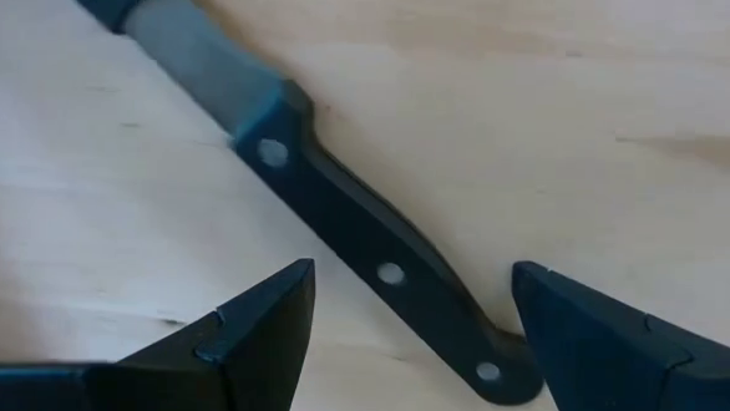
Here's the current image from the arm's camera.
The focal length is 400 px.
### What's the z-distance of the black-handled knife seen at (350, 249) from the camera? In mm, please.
approx. 98 mm

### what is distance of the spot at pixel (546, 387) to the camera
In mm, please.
approx. 119 mm

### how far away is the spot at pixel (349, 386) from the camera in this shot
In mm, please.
approx. 133 mm

